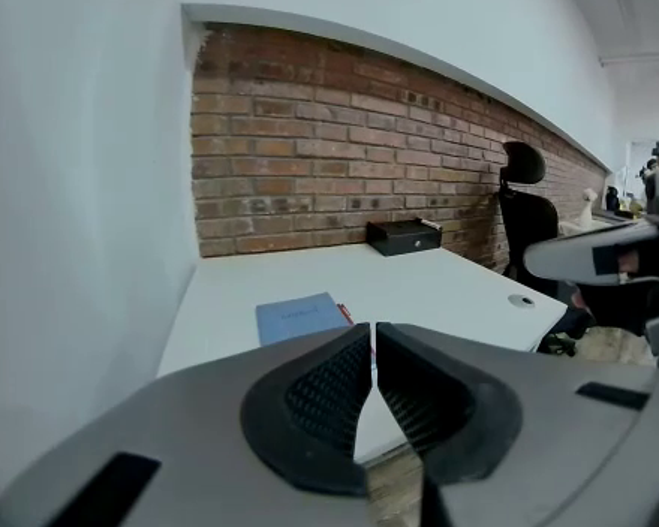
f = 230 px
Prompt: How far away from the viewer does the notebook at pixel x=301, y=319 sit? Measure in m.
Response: 0.423

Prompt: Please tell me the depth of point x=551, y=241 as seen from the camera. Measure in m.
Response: 0.118

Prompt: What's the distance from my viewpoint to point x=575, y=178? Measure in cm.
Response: 141.8

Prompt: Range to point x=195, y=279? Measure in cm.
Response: 55.3

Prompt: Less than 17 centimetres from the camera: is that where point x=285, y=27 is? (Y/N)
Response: N

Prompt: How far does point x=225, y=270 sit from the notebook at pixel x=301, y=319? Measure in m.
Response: 0.306

